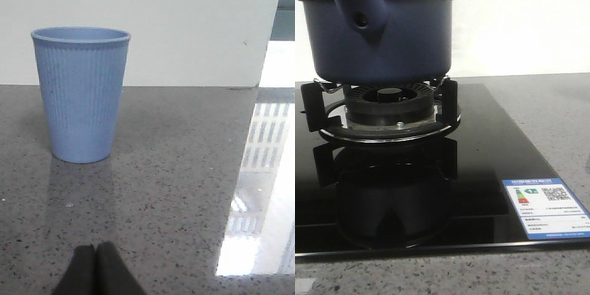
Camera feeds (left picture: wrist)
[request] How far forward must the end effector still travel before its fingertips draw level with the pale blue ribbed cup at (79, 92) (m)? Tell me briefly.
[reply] Close to 0.196 m.
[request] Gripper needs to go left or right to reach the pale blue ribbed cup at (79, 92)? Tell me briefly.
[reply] The pale blue ribbed cup at (79, 92)? left.
